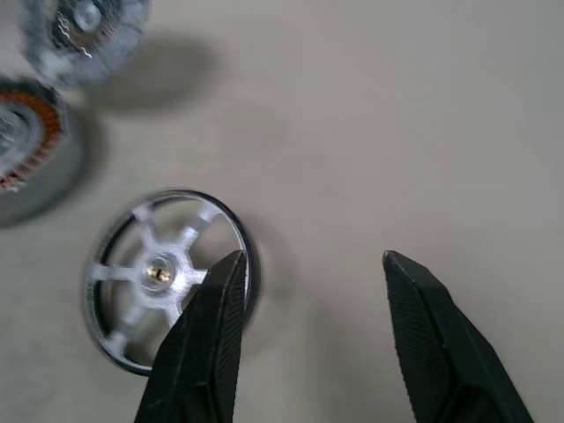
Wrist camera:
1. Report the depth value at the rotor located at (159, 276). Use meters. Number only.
0.153
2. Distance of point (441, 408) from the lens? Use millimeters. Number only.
66
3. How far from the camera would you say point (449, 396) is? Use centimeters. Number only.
6.3
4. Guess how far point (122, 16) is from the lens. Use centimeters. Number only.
19.1
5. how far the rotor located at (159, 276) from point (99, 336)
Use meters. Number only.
0.034
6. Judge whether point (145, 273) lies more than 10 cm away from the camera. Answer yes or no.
yes
